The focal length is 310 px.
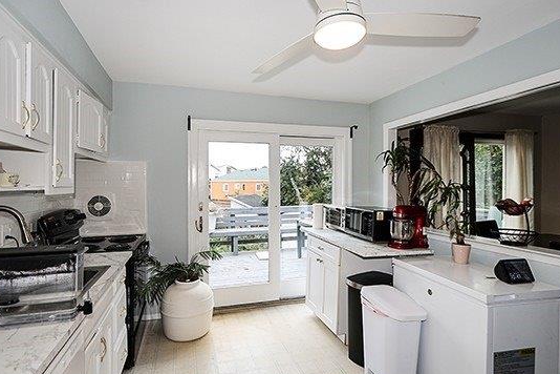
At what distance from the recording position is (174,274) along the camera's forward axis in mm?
2861

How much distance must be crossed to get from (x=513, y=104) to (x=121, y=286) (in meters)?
3.21

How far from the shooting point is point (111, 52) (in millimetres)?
2493

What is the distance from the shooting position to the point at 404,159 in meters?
3.19

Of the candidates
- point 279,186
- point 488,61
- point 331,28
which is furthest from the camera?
point 279,186

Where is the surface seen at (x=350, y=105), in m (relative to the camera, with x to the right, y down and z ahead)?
(0.88, -1.00, 3.88)

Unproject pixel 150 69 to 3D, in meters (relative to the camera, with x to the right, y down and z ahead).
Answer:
(-1.17, -1.05, 2.87)

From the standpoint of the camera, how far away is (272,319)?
322 centimetres

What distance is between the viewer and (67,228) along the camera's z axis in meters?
2.50

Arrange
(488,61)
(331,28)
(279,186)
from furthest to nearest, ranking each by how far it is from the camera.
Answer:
(279,186) → (488,61) → (331,28)

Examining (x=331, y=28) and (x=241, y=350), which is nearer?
(x=331, y=28)

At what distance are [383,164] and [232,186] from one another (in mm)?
1759

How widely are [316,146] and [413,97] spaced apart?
1.22m

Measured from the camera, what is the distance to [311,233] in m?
3.26

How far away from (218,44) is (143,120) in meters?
1.34

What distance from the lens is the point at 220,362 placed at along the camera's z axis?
246 cm

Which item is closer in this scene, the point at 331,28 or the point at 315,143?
the point at 331,28

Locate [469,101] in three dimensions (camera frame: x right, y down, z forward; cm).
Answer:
(152, -69, 251)

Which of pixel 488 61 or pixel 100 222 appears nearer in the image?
pixel 488 61

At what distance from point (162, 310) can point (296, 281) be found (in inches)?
62.2

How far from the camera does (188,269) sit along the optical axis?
2.89 m

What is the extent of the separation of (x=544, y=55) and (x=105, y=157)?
138 inches

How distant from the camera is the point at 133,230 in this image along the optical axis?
320 centimetres
